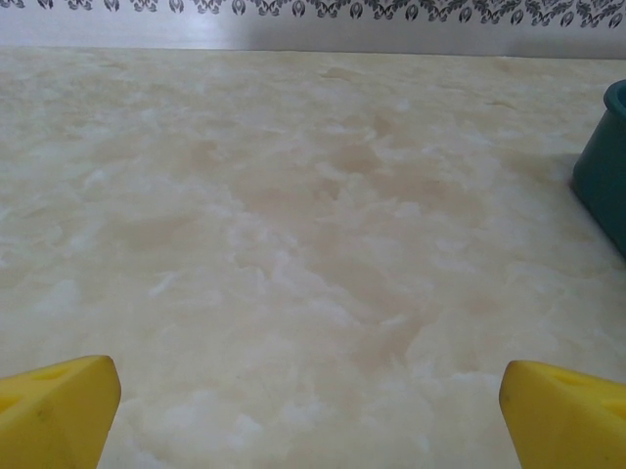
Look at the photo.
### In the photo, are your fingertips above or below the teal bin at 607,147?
In the photo, the fingertips are below the teal bin at 607,147.

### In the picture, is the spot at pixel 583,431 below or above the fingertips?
In the picture, the spot at pixel 583,431 is below the fingertips.

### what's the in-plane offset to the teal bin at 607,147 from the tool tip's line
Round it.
You'd go 18 centimetres right and 2 centimetres up.

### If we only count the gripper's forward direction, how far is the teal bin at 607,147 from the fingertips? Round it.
Around 16 centimetres forward.

